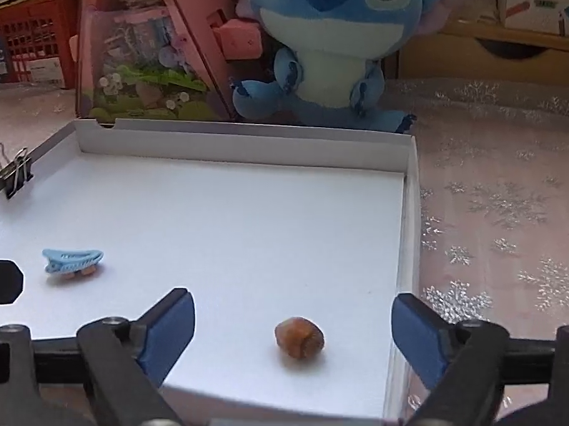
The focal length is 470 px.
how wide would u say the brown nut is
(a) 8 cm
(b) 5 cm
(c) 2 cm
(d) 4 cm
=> c
